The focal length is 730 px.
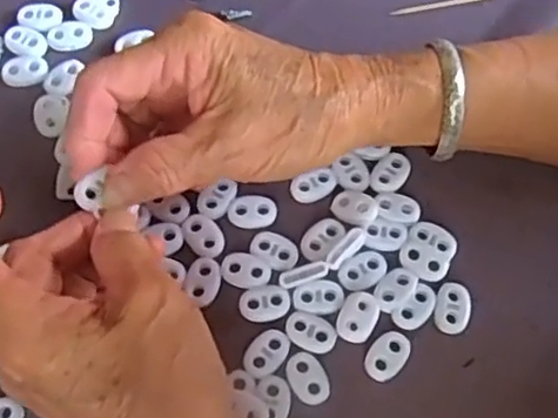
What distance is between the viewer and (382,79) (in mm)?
302

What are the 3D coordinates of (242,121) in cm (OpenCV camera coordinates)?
(-1.4, -3.4, 28.3)

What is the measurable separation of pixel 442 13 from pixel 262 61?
146 millimetres

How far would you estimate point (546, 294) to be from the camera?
13.03 inches

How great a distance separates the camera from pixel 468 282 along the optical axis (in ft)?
1.082

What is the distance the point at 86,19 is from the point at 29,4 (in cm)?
3.2

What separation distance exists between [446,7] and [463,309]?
0.167 metres

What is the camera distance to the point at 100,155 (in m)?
0.294

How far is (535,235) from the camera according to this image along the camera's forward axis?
340 millimetres

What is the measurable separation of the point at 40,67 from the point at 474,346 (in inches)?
9.79

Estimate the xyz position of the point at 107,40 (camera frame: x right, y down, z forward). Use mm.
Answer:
(-88, -87, 378)

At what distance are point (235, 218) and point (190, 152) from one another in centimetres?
6.2

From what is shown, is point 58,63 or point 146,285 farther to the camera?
point 58,63

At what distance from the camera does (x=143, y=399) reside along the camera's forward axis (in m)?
0.241

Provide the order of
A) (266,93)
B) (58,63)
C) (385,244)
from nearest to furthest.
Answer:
(266,93), (385,244), (58,63)

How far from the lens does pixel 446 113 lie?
0.309 metres

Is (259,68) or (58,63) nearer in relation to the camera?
(259,68)

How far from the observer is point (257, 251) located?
0.334 m

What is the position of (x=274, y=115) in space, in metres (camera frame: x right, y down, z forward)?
(-0.002, -0.036, 0.286)

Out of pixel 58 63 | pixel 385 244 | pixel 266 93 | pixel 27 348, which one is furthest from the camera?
pixel 58 63

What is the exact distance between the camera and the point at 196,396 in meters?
0.246

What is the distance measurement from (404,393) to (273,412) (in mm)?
56
